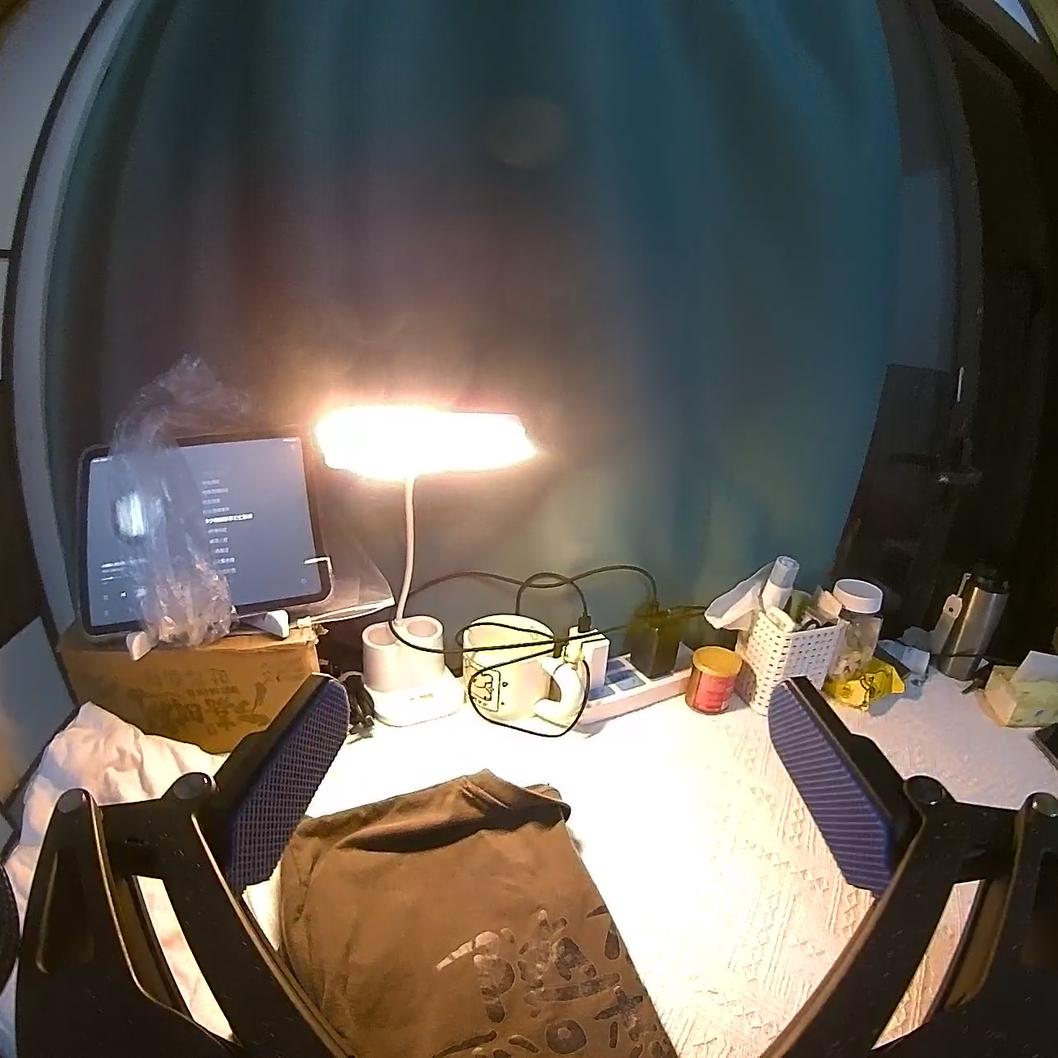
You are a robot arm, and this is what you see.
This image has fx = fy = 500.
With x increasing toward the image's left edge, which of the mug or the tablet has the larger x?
The tablet.
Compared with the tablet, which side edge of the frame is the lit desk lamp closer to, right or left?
Right.
